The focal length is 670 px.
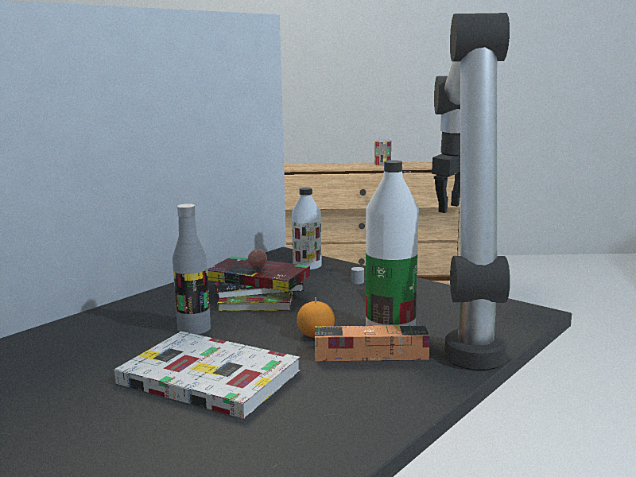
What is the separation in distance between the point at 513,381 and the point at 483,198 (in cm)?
189.2

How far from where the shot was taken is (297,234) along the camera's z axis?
153.8 cm

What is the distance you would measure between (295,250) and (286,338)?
0.405m

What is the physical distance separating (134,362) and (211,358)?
0.119 metres

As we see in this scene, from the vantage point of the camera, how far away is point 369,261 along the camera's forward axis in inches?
44.24

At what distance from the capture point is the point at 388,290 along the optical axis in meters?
1.112

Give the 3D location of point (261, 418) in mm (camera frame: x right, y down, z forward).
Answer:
(-78, 248, 918)

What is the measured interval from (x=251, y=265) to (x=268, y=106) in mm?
448

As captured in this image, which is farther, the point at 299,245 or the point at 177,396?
the point at 299,245

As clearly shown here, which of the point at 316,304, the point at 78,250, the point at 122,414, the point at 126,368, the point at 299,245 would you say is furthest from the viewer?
the point at 299,245

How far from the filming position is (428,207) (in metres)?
2.852

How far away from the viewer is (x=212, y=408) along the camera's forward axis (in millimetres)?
941

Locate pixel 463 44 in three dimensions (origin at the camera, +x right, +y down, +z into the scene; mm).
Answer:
(225, -299, 1028)

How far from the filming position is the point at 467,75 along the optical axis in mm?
1039

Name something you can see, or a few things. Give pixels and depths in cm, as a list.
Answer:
- ball (257, 258): 136.7 cm
- bottle (306, 230): 152.9 cm

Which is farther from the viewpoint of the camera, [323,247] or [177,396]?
[323,247]

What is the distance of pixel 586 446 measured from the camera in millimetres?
2266

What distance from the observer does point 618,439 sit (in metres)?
2.305
